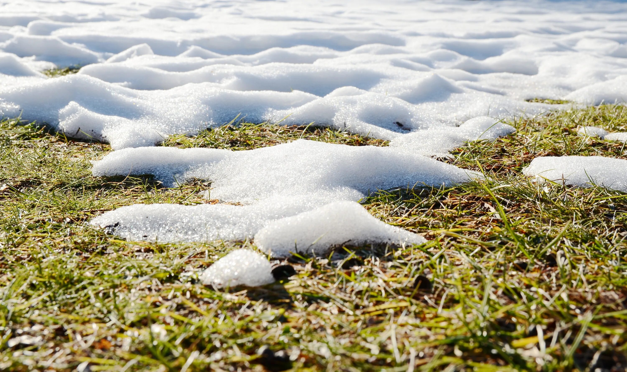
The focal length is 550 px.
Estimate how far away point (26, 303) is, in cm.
68.2
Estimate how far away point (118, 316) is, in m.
0.67
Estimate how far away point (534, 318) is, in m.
0.65
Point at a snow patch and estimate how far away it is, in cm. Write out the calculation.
Pixel: (205, 219)
Edge pixels: (90, 222), (359, 198)
Size in the image = √((359 − 90)² + (222 − 198)²) = 270 px
Physical size ≈ 42.0 cm
Distance = focal length × physical size ÷ size in the image = 550 × 42.0 ÷ 270 = 85.6 cm
